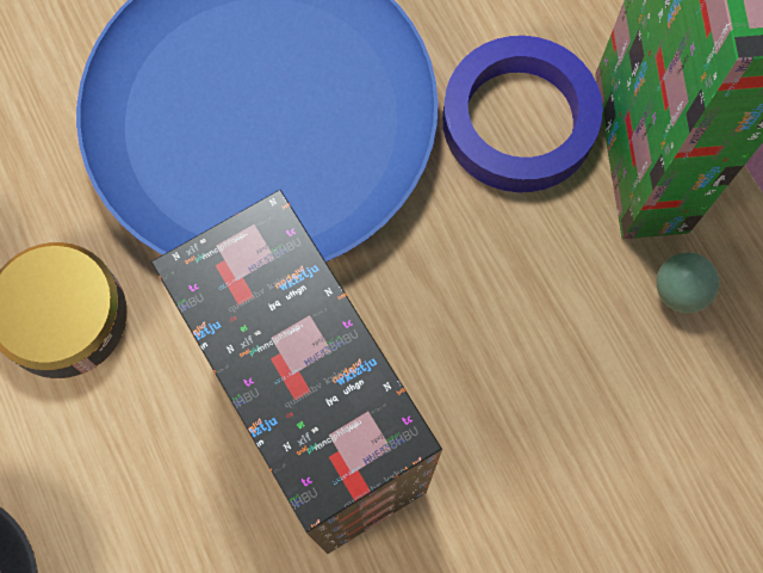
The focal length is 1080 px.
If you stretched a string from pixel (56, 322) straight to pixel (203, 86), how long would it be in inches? around 8 inches
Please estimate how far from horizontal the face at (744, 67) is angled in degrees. around 90°
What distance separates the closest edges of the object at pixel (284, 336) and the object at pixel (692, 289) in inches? around 8 inches
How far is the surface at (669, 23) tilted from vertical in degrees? around 0°
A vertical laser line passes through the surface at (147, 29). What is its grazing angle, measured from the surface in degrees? around 56°
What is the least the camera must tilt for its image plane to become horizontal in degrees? around 17°
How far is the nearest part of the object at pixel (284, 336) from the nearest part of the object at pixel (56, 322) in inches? around 2 inches
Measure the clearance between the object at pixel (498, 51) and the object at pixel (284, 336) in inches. around 6 inches
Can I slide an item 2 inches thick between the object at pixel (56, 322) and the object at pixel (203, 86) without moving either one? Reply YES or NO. NO
